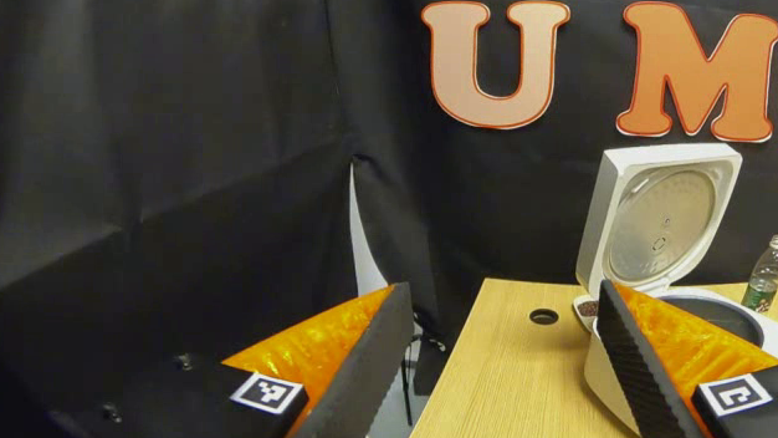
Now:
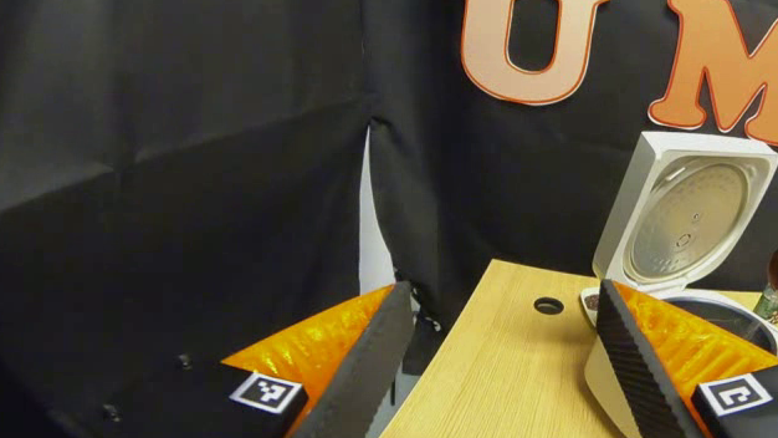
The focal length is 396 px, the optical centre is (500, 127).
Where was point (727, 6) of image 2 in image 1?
[682, 14]
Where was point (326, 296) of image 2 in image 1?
hidden
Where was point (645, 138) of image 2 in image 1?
[607, 157]
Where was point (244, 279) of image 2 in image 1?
[253, 318]
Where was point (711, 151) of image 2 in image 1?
[671, 160]
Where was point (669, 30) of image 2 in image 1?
[628, 44]
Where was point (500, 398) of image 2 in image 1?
[509, 406]
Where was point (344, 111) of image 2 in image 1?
[327, 151]
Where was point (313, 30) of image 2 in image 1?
[288, 75]
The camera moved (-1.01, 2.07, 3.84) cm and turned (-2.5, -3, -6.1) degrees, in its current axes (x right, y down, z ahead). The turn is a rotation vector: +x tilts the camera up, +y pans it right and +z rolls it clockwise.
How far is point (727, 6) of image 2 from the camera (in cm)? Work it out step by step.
Match in image 1: (682, 14)
Lens distortion: too large to triangulate
Estimated depth ≈ 68.0 cm
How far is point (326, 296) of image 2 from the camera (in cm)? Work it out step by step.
Match in image 1: hidden, so can't triangulate
Estimated depth ≈ 81.1 cm
